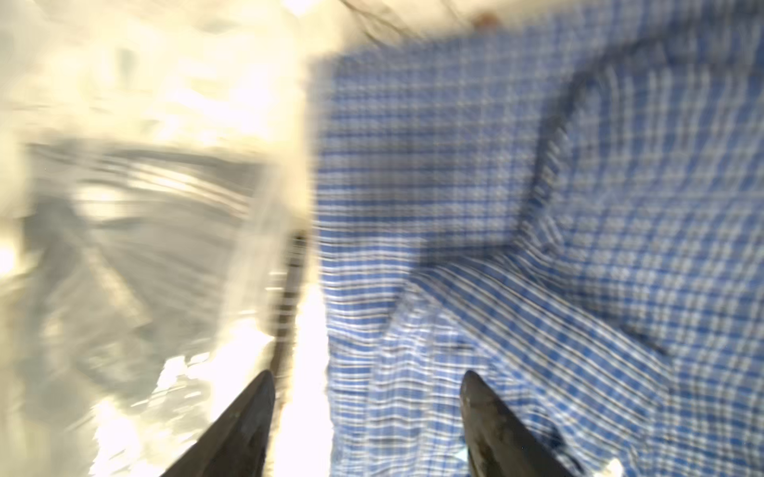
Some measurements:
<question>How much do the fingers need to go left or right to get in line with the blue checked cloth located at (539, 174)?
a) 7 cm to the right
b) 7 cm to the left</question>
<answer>a</answer>
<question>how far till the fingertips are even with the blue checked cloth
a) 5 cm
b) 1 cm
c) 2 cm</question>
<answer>a</answer>
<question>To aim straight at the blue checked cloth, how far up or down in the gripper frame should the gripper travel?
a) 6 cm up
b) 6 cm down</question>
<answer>a</answer>
